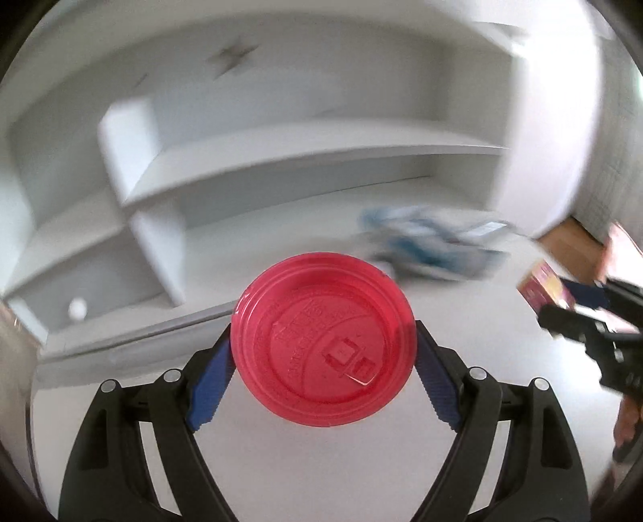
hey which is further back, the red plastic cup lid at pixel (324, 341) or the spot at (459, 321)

spot at (459, 321)

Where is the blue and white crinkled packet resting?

On the white desk, below the shelves

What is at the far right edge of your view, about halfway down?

It's part of another black gripper-like device, with someone's fingers just below it.

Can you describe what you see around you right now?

I'm looking at a white desk with white shelves at the back, and a round red plastic object is between the two dark jaws of my gripper. A blurry blue and white packet and a small colourful box lie further back on the desk. Part of another dark gripper and some fingers show at the right edge.

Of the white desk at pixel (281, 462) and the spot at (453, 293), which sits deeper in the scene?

spot at (453, 293)

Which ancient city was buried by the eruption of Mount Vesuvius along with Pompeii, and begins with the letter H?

Herculaneum

